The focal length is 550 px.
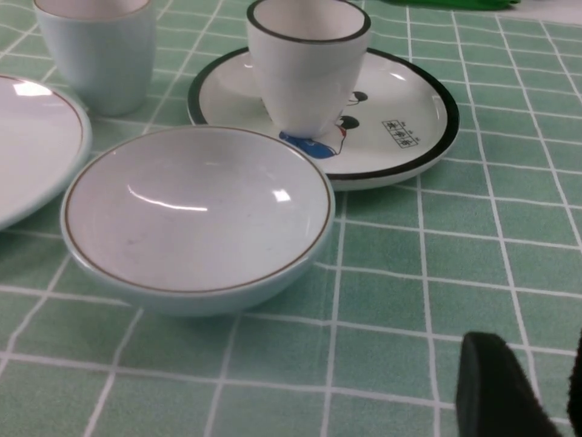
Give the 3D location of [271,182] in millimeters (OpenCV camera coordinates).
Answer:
(-11, -20, 314)

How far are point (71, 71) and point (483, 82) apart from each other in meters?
0.322

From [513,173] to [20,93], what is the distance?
33.9cm

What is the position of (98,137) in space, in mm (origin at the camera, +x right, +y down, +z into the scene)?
(-129, -55, 387)

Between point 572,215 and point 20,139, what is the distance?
35.6 centimetres

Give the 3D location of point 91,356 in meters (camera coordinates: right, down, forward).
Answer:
(-0.090, 0.063, 0.258)

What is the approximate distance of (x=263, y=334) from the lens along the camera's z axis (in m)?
0.267

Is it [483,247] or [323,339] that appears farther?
[483,247]

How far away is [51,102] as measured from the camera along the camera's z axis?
383mm

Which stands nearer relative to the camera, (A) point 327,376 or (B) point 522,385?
(B) point 522,385

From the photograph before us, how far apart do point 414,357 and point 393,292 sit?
4.1 centimetres

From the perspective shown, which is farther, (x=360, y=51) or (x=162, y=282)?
(x=360, y=51)

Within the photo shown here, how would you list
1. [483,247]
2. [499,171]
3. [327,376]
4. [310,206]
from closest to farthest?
[327,376]
[310,206]
[483,247]
[499,171]

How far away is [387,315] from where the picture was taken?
0.911 feet

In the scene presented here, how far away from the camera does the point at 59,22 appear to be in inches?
13.87

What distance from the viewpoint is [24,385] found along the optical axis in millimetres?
247

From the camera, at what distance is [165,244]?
0.309 metres

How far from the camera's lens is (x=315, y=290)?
289mm

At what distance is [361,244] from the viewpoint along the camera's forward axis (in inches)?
12.45

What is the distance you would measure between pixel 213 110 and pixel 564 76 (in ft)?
1.039

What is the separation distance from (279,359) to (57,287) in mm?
119

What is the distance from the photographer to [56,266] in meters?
0.298

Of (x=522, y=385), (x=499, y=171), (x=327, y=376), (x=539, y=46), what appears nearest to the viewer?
(x=522, y=385)
